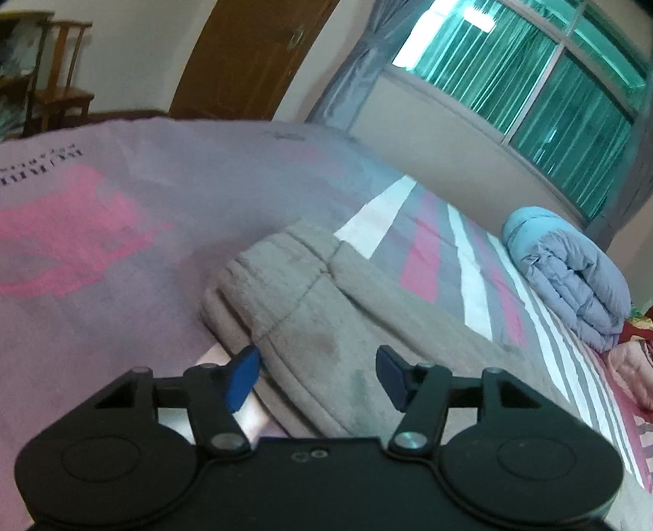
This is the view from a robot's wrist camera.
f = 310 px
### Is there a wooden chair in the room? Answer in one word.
Yes

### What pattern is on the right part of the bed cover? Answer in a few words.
White and pink stripes

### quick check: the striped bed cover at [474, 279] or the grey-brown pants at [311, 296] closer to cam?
grey-brown pants

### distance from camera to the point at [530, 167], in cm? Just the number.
141

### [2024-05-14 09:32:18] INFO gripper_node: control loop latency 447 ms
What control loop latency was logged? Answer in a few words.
447 ms

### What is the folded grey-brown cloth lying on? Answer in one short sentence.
It is lying on a bed.

